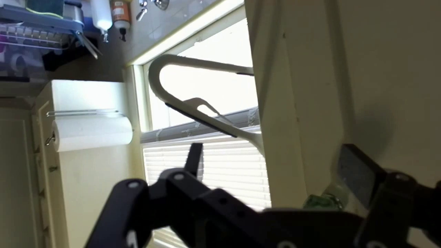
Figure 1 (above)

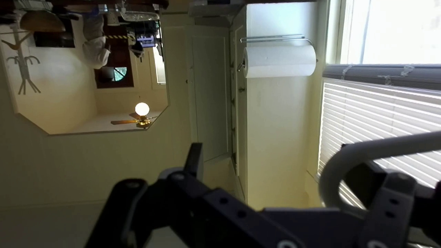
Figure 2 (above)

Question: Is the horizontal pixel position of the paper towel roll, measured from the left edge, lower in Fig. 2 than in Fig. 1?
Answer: no

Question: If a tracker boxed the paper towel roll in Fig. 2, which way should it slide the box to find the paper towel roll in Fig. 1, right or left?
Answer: left

